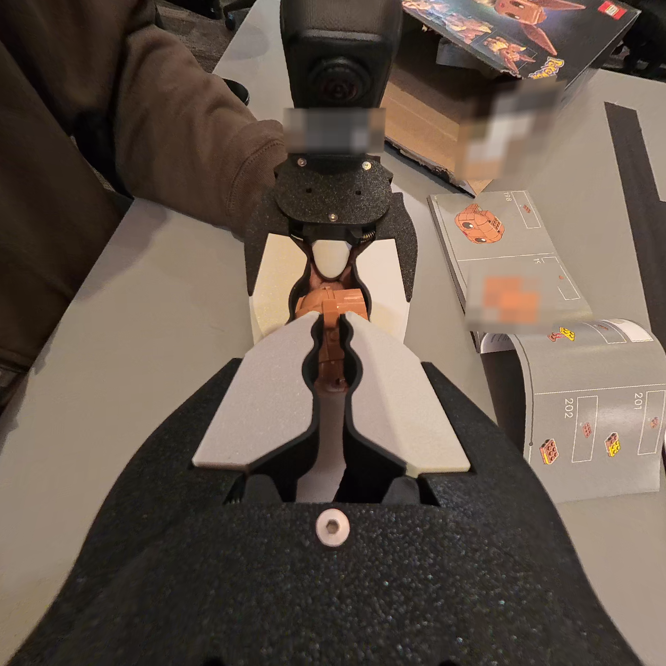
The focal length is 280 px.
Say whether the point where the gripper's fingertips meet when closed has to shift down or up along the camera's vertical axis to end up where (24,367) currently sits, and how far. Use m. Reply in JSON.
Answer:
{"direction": "down", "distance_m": 0.037}

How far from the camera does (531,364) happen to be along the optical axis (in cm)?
21.5

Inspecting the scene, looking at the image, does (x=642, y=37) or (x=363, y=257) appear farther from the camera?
(x=642, y=37)

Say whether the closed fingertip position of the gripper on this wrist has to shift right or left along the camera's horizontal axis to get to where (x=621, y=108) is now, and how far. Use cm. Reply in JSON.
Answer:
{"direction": "right", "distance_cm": 43.1}

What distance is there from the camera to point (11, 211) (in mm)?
201

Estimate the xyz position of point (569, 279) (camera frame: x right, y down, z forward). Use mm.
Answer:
(251, -57, 297)

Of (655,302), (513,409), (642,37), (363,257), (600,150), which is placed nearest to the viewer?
(363,257)

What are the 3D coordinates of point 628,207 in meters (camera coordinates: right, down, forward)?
(0.369, -0.157, 0.349)

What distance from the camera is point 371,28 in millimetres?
97

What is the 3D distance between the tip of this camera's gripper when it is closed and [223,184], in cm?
20.3

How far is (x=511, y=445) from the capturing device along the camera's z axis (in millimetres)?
69

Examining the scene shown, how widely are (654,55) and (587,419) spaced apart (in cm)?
239.8

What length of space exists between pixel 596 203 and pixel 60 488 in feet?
2.020

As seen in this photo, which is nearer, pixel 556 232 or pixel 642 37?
pixel 556 232

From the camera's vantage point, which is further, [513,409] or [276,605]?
[513,409]

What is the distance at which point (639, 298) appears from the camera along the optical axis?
304mm

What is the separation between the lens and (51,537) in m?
0.198

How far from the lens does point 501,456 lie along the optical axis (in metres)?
0.067

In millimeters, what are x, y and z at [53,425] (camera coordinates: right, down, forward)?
(-222, 73, 222)

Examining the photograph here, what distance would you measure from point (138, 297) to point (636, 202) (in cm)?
59.0

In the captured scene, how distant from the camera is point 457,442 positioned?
6.9cm

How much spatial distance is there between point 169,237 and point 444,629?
34.1cm

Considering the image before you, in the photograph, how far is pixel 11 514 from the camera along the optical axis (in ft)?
0.658

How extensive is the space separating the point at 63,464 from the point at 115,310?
0.130 meters

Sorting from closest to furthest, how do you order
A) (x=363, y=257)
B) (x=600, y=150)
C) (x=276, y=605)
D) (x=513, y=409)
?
(x=276, y=605)
(x=363, y=257)
(x=513, y=409)
(x=600, y=150)

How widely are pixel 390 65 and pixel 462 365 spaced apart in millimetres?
229

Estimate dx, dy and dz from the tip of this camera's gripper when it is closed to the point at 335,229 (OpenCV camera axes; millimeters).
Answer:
(2, -56, 29)
